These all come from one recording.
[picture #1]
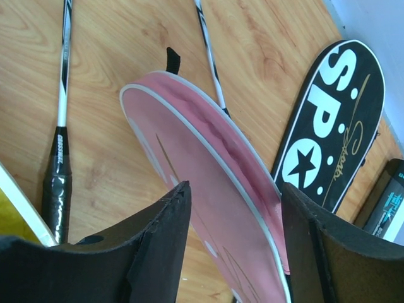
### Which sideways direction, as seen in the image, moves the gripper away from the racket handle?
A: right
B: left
A

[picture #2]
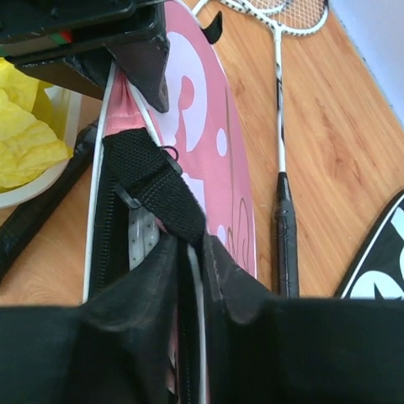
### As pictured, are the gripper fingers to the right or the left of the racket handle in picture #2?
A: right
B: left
B

